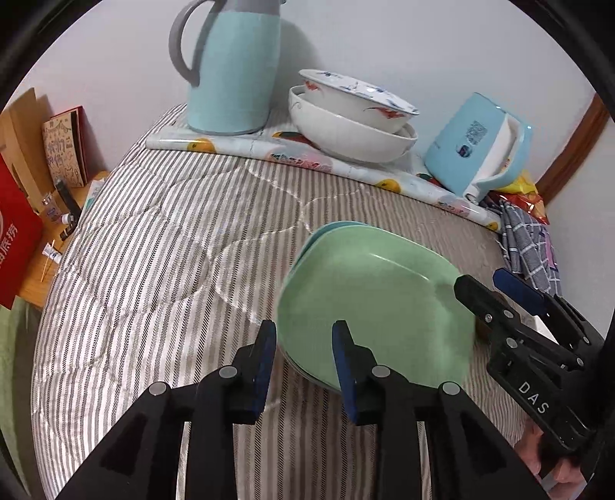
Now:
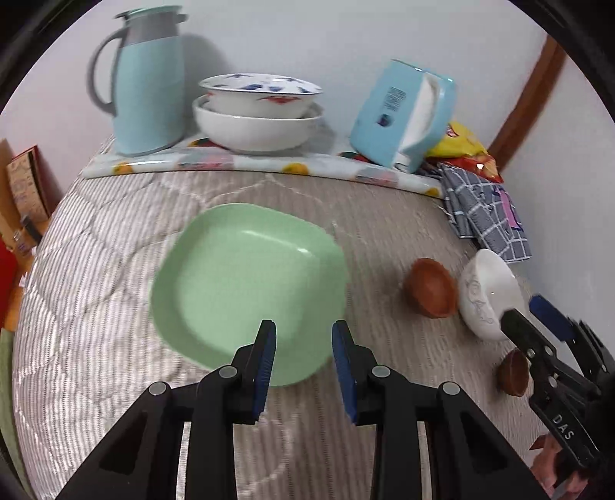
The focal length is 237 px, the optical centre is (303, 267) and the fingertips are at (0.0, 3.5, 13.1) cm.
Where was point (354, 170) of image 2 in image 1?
[438, 196]
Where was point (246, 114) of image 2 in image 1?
[352, 118]
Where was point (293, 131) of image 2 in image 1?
[393, 147]
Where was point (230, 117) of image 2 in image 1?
[337, 117]
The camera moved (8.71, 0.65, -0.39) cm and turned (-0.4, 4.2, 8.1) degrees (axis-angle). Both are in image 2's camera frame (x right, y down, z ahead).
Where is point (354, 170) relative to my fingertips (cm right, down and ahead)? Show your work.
In image 1: (438, 196)
Lens distortion: too large to triangulate
Depth ≈ 31.8 cm
Right of the camera ≈ 7.4 cm
Down from the camera ≈ -14.0 cm
Offset = (right, down, depth) − fingertips = (7.4, -14.0, 31.8) − (0.0, 3.5, 13.1) = (7.4, -17.5, 18.7) cm
Is that point where the fingertips would close? no
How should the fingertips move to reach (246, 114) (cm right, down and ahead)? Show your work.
In image 1: (352, 118)
Lens distortion: too large to triangulate
Depth ≈ 24.3 cm
Right of the camera ≈ -7.1 cm
Down from the camera ≈ -18.9 cm
Offset = (right, down, depth) − fingertips = (-7.1, -18.9, 24.3) − (0.0, 3.5, 13.1) = (-7.1, -22.4, 11.2) cm
Is that point where the fingertips would close? no
